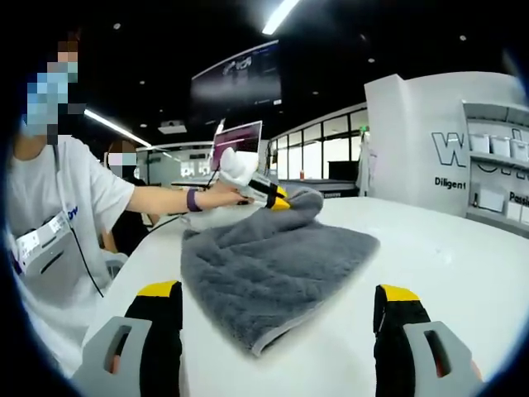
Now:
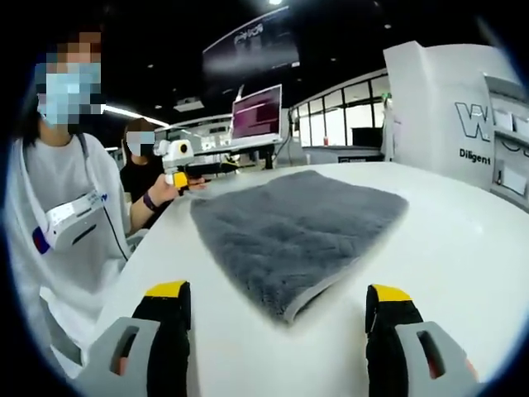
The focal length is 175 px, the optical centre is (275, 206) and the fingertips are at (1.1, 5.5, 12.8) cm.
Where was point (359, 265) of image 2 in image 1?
[323, 308]
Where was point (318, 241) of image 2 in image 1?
[287, 284]
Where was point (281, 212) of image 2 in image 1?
[255, 254]
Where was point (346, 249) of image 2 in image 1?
[313, 293]
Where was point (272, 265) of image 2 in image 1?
[243, 305]
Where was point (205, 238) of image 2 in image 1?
[184, 273]
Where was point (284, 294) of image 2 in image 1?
[252, 333]
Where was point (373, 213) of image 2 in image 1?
[342, 255]
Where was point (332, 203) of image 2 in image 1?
[304, 246]
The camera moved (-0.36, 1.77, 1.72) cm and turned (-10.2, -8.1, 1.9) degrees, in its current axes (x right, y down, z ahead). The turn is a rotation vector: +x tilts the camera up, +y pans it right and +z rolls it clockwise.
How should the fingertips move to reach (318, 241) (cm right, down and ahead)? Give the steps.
In image 1: (287, 284)
Lens distortion: small
Without the rotation = (287, 284) rotated by (10.2, 8.1, -1.9) degrees = (313, 249)
Shift in y = 249 − 241 = 8 px, too small to triangulate
Depth by eye ≈ 19.1 cm
Right of the camera ≈ 4.9 cm
Down from the camera ≈ 3.9 cm
Offset = (right, down, depth) − fingertips = (4.9, 3.9, 19.1) − (1.1, 5.5, 12.8) = (3.8, -1.6, 6.3) cm
Is that point where the fingertips would close? no
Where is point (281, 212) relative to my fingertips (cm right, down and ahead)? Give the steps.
In image 1: (255, 254)
Lens distortion: small
Without the rotation = (255, 254) rotated by (10.2, 8.1, -1.9) degrees = (281, 222)
Shift in y = 222 − 212 = 10 px
Pixels from centre = 222 − 206 = 16 px
Depth = (focal length × move down − pixels from centre × move ahead) / shift = (175 × 1.77 − 16 × 1.72) / 10 = (309.75 − 27.52) / 10 = 282.23 / 10 = 28.2 cm
Right of the camera = (x − centre x) × depth / focal length = (281 − 275) × 28.2 / 175 = 1.0 cm
Down from the camera = (y − centre y) × depth / focal length = (212 − 206) × 28.2 / 175 = 1.0 cm
Offset = (right, down, depth) − fingertips = (1.0, 1.0, 28.2) − (1.1, 5.5, 12.8) = (-0.1, -4.5, 15.4) cm
Is that point where the fingertips would close? no
